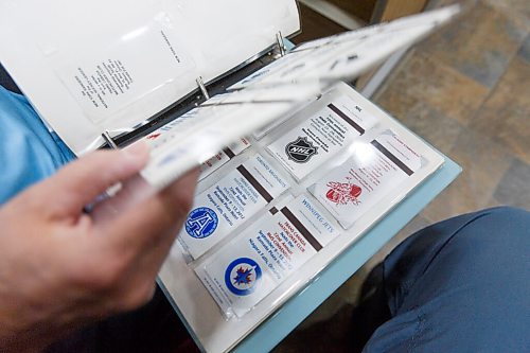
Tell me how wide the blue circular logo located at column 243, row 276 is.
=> 2.6 centimetres.
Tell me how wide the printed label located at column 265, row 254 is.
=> 4.4 centimetres.
